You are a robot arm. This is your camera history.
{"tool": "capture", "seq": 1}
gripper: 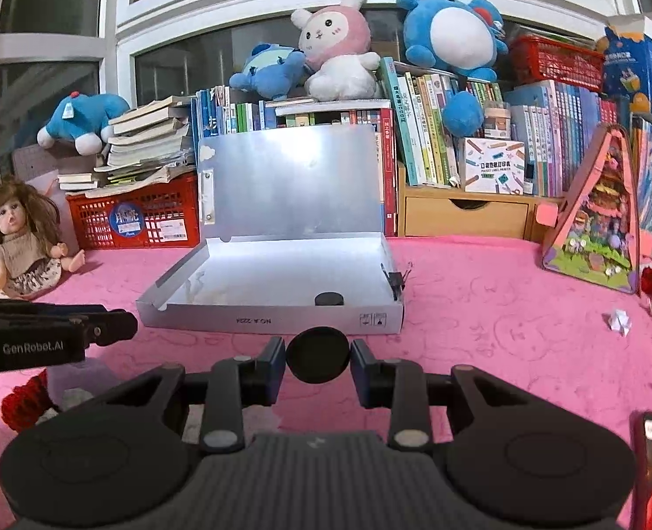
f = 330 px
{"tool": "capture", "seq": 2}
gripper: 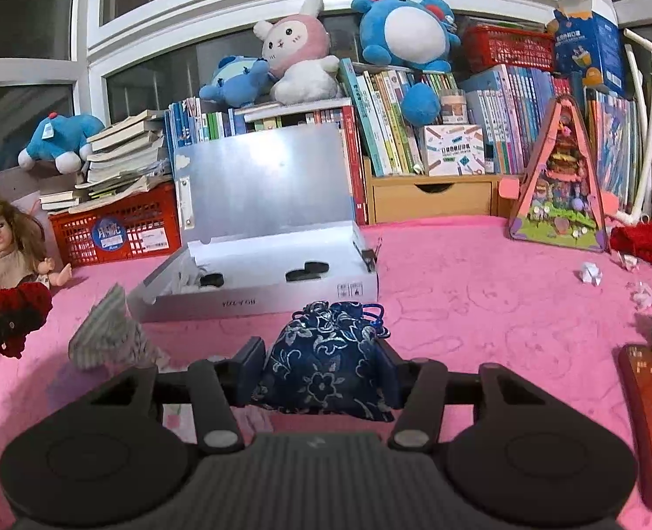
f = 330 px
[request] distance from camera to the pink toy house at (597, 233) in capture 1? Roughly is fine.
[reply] 15 in
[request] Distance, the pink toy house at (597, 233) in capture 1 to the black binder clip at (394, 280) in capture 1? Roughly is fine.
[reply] 14 in
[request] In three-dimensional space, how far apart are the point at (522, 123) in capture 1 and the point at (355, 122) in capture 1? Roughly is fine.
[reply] 12 in
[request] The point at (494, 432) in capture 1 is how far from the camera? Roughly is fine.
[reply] 2 in
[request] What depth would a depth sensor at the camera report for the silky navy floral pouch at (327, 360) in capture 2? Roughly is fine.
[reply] 5 in
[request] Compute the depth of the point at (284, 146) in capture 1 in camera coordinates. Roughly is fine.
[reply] 22 in
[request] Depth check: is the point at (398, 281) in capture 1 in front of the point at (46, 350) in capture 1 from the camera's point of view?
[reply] no
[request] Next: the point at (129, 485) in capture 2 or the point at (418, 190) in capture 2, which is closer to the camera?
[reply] the point at (129, 485) in capture 2
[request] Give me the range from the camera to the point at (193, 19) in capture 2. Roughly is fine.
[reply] 25 in
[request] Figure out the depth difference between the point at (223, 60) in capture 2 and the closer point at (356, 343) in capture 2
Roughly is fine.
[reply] 19 in
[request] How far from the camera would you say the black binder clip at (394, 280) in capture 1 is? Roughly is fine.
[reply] 14 in
